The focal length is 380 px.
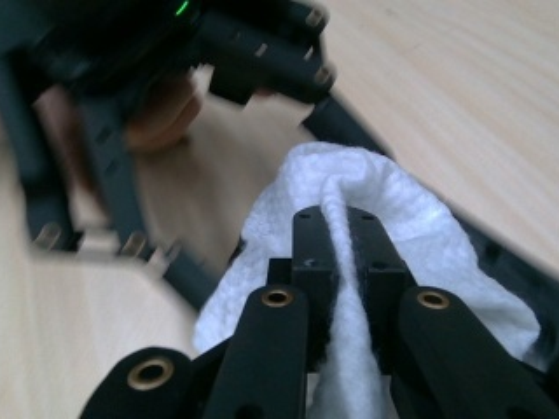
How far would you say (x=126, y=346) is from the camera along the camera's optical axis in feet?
0.507

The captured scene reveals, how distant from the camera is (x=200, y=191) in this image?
19.6cm

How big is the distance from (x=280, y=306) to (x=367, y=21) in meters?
0.254

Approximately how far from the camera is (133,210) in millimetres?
115

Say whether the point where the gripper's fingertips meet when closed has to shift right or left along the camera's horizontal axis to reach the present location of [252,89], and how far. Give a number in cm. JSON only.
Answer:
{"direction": "left", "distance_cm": 2.3}

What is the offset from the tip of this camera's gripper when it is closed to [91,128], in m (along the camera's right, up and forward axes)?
(-0.069, 0.031, 0.003)

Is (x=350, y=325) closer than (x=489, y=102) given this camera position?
Yes

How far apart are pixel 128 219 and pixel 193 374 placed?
6.9cm

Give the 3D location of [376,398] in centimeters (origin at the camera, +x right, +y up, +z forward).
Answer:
(1.8, -3.5, 6.8)

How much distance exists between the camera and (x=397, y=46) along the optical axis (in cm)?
24.2

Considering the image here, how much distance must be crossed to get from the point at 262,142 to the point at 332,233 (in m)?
0.128

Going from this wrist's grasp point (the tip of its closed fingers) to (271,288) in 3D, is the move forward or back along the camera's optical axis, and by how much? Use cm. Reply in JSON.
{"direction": "back", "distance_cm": 4.0}

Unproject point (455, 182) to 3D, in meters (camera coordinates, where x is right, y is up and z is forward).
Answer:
(0.083, 0.013, 0.175)

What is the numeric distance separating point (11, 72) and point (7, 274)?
11.5cm

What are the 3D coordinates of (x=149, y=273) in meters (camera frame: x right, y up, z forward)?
(-0.058, -0.029, 0.173)

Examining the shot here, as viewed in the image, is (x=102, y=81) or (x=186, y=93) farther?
(x=186, y=93)

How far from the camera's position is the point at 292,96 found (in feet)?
0.455

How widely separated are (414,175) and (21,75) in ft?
0.516

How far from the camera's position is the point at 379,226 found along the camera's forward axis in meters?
0.090

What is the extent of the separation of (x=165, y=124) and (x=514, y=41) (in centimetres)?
21.5

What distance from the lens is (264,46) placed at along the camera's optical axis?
0.132m

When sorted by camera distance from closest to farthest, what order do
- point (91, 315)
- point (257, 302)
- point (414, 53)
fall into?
1. point (257, 302)
2. point (91, 315)
3. point (414, 53)

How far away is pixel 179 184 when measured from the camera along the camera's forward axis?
0.201 meters

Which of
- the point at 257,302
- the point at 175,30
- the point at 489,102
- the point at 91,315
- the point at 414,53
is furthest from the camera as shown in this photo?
the point at 414,53

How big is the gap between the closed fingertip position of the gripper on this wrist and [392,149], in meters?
0.099

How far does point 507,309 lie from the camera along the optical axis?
0.090 meters

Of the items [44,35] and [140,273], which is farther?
[140,273]
